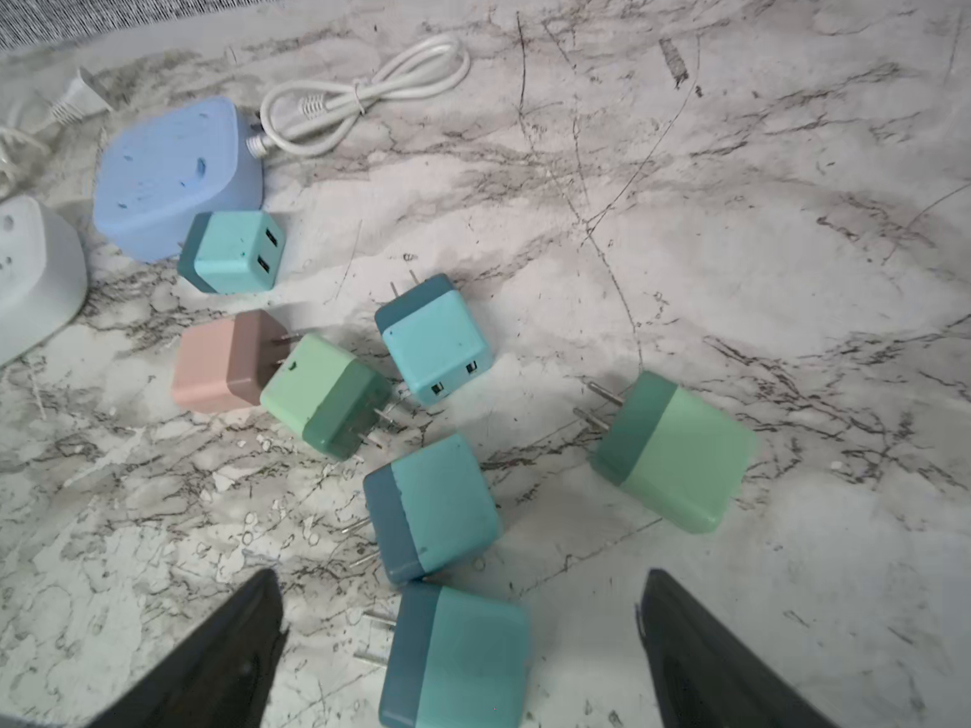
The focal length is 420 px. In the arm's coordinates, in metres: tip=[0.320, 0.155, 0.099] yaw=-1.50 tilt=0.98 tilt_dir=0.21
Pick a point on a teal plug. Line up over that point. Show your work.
Teal plug: at (454, 665)
Spot straight below the gripper: (495, 595)
Gap right in the picture ≈ -0.014 m
Gap up in the picture ≈ -0.019 m
Picture right, in the arm's axes = (cos(yaw), sin(yaw)) = (cos(-1.50), sin(-1.50)) = (0.071, -0.997)
Picture up, in the arm's axes = (-sin(yaw), cos(yaw)) = (0.997, 0.071)
Move = gap right × picture right + gap up × picture up = -0.014 × (0.071, -0.997) + (-0.019) × (0.997, 0.071) = (-0.020, 0.013) m
Target = tip + move = (0.320, 0.155) + (-0.020, 0.013) = (0.300, 0.168) m
Distance to move = √((-0.020)² + 0.013²) = 0.024 m
Lined up before moving (within 0.02 m)? 0.024 ≥ 0.02, so no
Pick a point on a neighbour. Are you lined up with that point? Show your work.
Neighbour: at (431, 509)
Spot straight below the gripper: (495, 595)
Gap right in the picture ≈ -0.022 m
Gap up in the picture ≈ 0.027 m
Picture right, in the arm's axes = (cos(yaw), sin(yaw)) = (cos(-1.50), sin(-1.50)) = (0.071, -0.997)
Picture up, in the arm's axes = (-sin(yaw), cos(yaw)) = (0.997, 0.071)
Move = gap right × picture right + gap up × picture up = -0.022 × (0.071, -0.997) + 0.027 × (0.997, 0.071) = (0.025, 0.024) m
Target = tip + move = (0.320, 0.155) + (0.025, 0.024) = (0.345, 0.179) m
Distance to move = √(0.025² + 0.024²) = 0.035 m
Lined up (within 0.02 m)? 0.035 ≥ 0.02, so no
